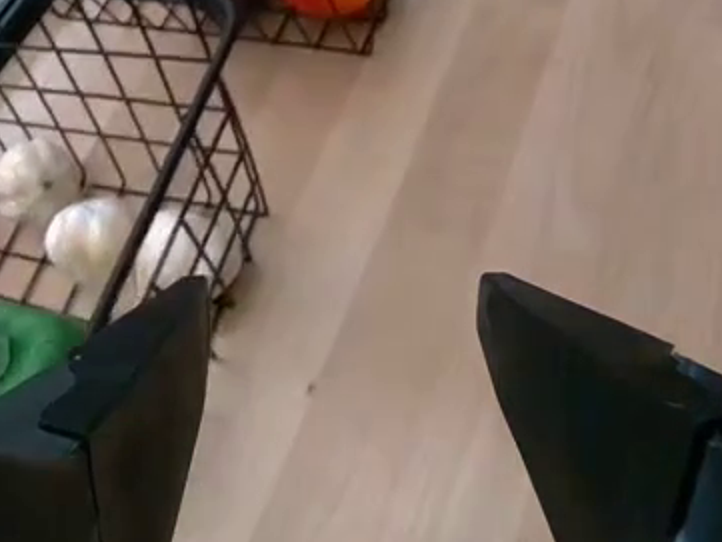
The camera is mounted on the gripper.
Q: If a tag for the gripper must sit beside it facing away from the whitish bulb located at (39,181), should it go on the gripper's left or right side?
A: Right
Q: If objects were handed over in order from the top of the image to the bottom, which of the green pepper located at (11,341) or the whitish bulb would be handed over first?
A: The whitish bulb
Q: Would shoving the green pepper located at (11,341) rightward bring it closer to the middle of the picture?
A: Yes
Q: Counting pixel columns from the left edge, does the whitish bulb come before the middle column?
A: Yes
